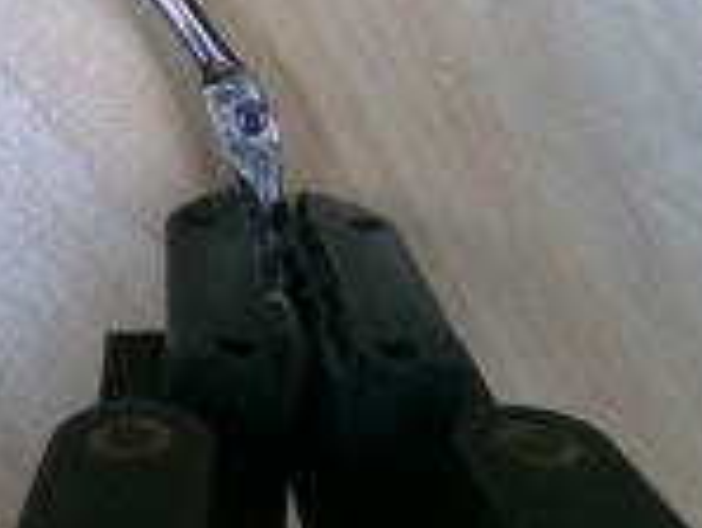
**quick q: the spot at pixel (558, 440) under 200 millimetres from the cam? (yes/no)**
yes

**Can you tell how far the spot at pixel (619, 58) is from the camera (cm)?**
11.1 centimetres

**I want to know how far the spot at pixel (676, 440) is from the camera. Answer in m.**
0.126 metres

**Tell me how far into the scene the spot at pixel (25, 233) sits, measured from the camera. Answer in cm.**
10.9 centimetres

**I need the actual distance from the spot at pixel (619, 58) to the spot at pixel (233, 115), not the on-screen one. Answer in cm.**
4.0 centimetres

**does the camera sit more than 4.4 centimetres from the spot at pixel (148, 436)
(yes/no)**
yes

